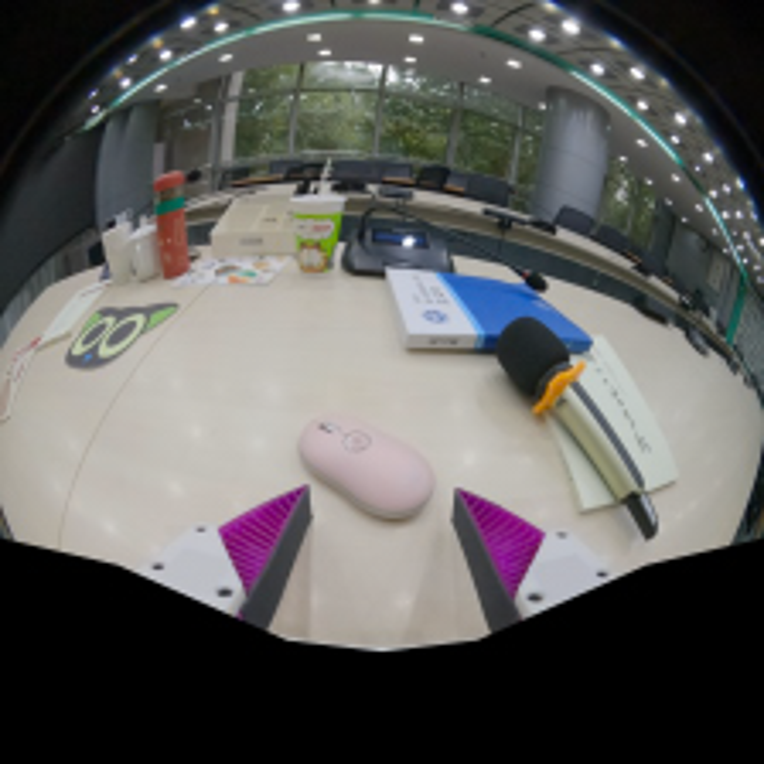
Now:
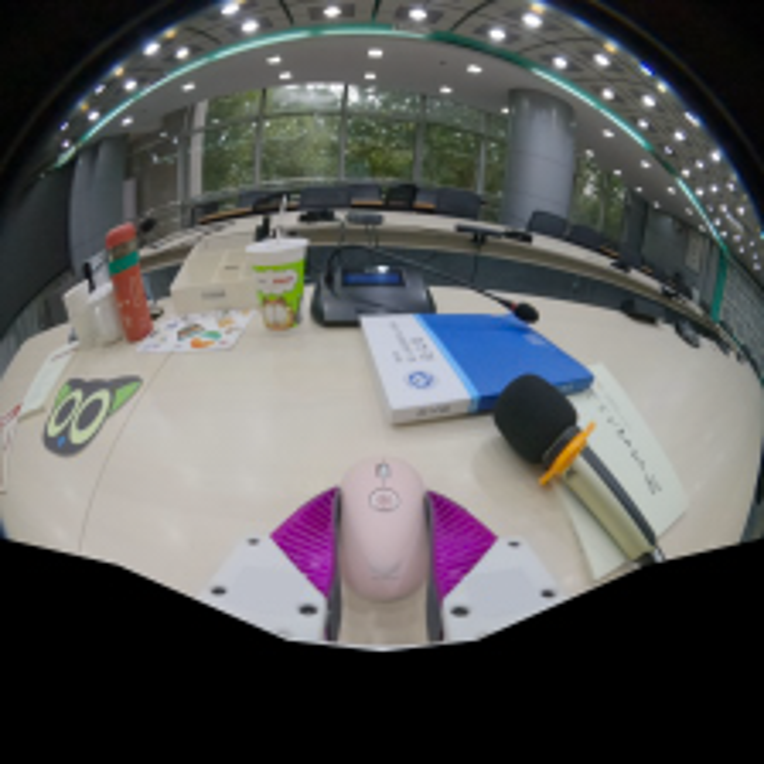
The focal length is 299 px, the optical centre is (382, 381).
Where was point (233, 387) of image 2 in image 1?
[268, 312]
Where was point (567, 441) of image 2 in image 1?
[559, 372]
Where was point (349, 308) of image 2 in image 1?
[377, 260]
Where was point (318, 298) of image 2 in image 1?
[349, 252]
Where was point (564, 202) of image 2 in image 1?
[594, 202]
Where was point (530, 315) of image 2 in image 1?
[540, 285]
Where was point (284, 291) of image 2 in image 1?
[321, 237]
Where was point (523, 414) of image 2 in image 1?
[520, 346]
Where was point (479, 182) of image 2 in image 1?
[512, 172]
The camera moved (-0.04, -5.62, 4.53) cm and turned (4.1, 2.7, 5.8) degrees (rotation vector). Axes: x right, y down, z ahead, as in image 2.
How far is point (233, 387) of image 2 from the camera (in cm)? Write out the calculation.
Same point in image 1: (268, 312)
Lens distortion: too large to triangulate
Depth ≈ 32.8 cm
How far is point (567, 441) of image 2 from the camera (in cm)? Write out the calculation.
Same point in image 1: (559, 372)
Lens distortion: too large to triangulate
Depth ≈ 21.3 cm
